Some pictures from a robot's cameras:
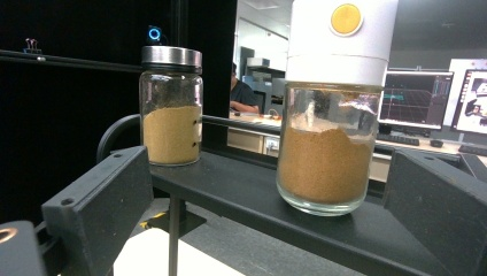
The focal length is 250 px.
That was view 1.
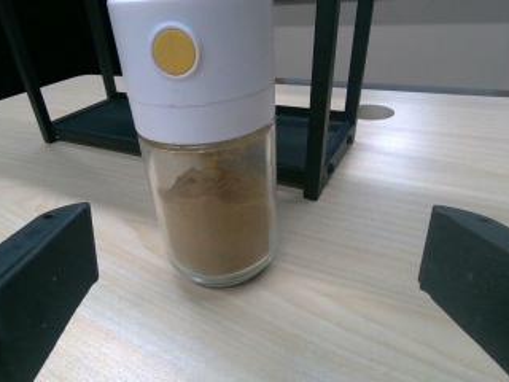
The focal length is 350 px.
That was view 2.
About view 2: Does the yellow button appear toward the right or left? left
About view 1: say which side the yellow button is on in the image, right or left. right
